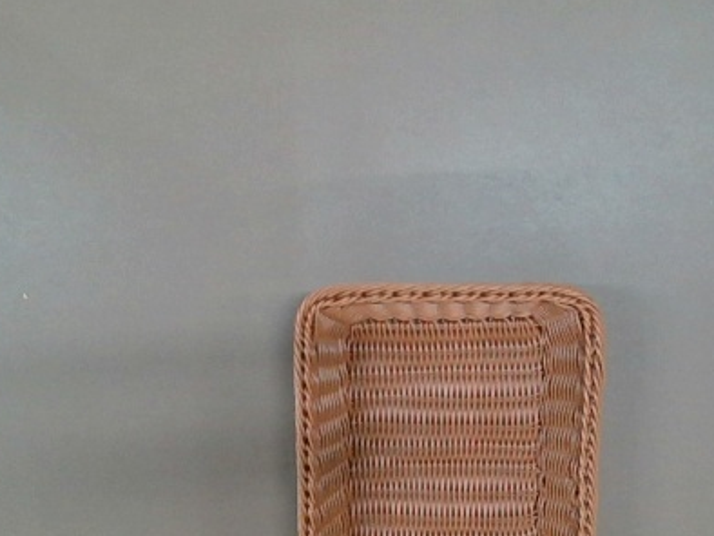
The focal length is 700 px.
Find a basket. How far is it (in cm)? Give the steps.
Pixel: (450, 399)
Edges: (299, 484), (595, 484)
Size in the image = 595 - 299 = 296 px
True size ≈ 23.7 cm
Distance from the camera = focal length · true size / size in the image = 700 · 23.7 / 296 = 56.0 cm
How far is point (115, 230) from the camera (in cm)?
58.9
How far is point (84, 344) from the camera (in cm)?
60.2
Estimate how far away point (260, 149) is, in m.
0.578
